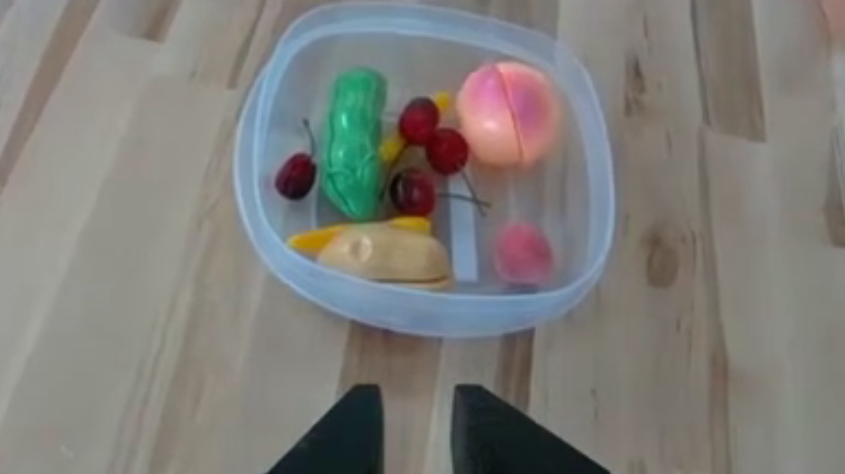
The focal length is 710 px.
To tow the green pepper at pixel x=352, y=172 farther from the peach ball at pixel x=508, y=97, which way should the robot drag it, right or left? Return JSON.
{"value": "left"}

Suppose the green pepper at pixel x=352, y=172 stays put and the peach ball at pixel x=508, y=97 is blown toward it. Would the peach ball at pixel x=508, y=97 drift to the right in the photo? Return JSON.
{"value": "no"}

